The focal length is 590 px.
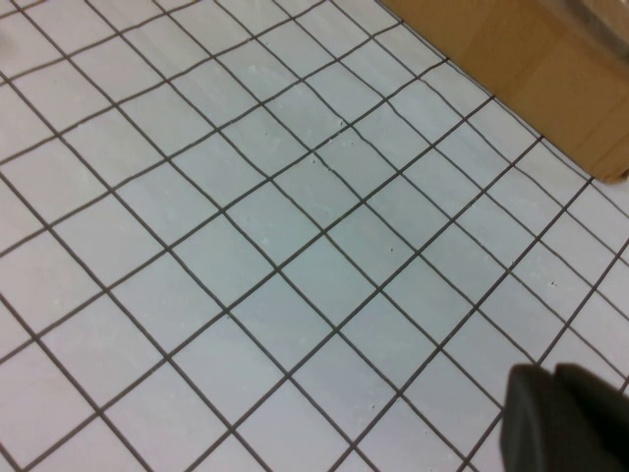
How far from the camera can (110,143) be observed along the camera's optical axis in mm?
352

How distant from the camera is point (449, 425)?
1.056ft

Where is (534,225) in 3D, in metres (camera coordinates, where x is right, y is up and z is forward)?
(0.151, 0.016, 0.408)

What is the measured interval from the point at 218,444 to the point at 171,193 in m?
0.144

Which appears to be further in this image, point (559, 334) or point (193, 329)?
point (559, 334)

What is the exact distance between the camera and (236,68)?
0.406 m

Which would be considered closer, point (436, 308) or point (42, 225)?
point (42, 225)

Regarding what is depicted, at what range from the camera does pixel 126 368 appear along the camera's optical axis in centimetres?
29.3

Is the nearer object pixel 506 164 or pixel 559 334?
pixel 559 334

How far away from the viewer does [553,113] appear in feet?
1.425

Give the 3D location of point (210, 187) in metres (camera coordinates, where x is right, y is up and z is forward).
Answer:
(-0.060, 0.037, 0.355)

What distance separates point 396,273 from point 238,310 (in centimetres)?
10.0

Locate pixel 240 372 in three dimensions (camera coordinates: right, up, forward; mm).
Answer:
(-37, -63, 306)

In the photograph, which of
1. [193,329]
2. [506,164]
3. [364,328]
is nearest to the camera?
[193,329]

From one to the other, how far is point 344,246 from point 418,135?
114mm

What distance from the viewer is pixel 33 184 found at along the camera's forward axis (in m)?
0.327

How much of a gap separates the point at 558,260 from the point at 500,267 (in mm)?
46

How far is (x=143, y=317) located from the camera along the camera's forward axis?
1.007 feet

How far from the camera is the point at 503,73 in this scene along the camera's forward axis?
0.442m

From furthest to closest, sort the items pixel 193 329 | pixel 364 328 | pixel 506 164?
pixel 506 164 > pixel 364 328 > pixel 193 329

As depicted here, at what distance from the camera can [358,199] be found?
380 mm

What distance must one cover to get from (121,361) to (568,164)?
13.52 inches

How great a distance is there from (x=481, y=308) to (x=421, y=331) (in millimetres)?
46
